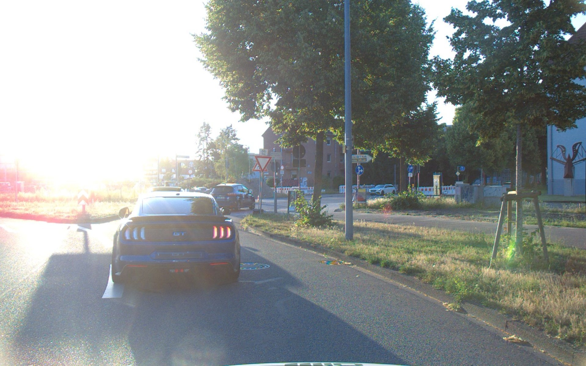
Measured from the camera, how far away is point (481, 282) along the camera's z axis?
23.0ft

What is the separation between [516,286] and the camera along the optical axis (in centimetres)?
685

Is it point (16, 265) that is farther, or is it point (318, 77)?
point (318, 77)

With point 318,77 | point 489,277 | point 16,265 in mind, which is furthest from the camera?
point 318,77

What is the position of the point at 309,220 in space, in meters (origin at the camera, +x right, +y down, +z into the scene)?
(0.39, 1.37, 17.27)

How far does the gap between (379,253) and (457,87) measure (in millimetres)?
3386

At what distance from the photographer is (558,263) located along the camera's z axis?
27.2 ft

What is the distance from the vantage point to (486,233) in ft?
44.0

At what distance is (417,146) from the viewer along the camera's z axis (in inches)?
1060

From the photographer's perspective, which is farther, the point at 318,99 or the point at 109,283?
the point at 318,99

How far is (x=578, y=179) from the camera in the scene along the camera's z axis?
147 feet

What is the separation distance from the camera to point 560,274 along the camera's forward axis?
24.9ft

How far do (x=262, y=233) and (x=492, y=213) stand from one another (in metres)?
11.8

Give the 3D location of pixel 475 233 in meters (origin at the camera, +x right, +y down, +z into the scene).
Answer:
(4.85, 1.38, 13.49)

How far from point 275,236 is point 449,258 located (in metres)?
6.44

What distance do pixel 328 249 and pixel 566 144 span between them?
42.2 meters

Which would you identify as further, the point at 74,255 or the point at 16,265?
the point at 74,255

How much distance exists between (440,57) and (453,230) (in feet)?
18.9

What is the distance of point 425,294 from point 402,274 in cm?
98

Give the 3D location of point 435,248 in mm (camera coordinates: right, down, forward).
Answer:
(2921, 1376, 10429)

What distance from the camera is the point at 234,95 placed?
16020 mm

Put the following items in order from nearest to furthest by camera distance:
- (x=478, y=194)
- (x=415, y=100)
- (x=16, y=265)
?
(x=16, y=265)
(x=415, y=100)
(x=478, y=194)

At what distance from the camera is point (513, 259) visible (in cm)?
855
